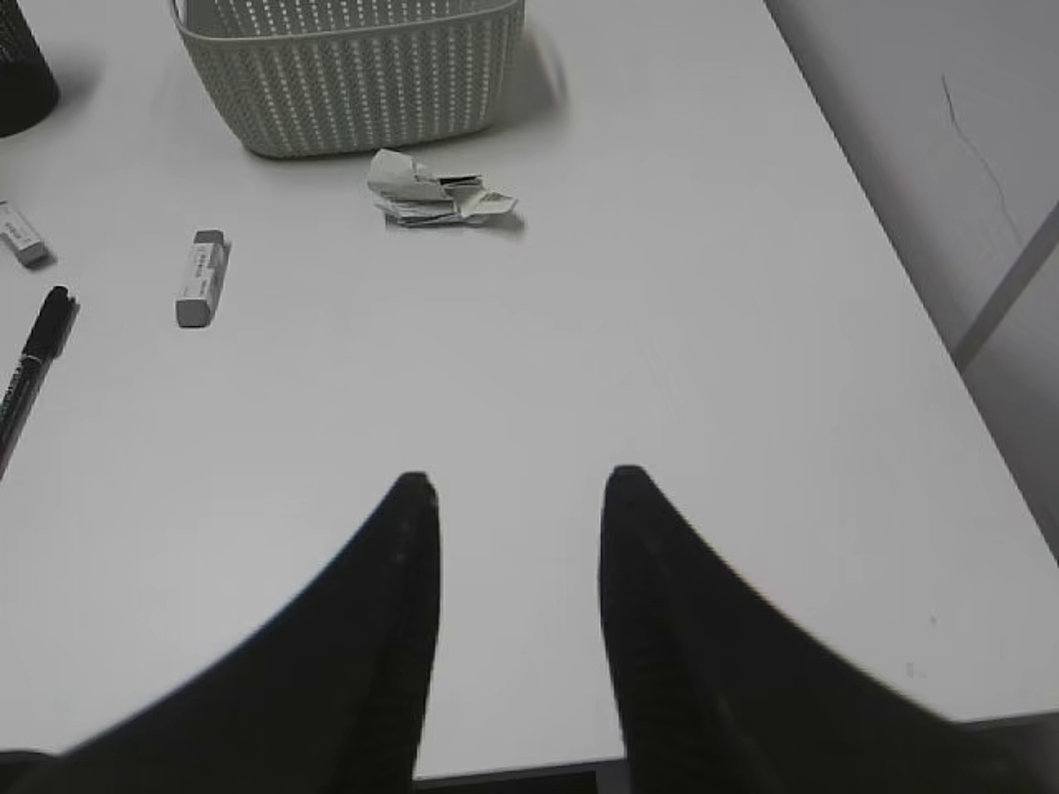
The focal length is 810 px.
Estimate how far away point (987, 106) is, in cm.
44.6
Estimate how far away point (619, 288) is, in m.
0.463
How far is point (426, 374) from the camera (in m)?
0.423
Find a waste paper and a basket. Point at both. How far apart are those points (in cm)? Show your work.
Waste paper: at (434, 184), depth ≈ 47.7 cm
Basket: at (356, 68), depth ≈ 47.2 cm
Difference across the image ≈ 7.9 cm
Depth difference = 47.7 - 47.2 = 0.5 cm
Distance = sqrt(difference across the image^2 + depth difference^2) = sqrt(7.9^2 + 0.5^2) = 7.9 cm
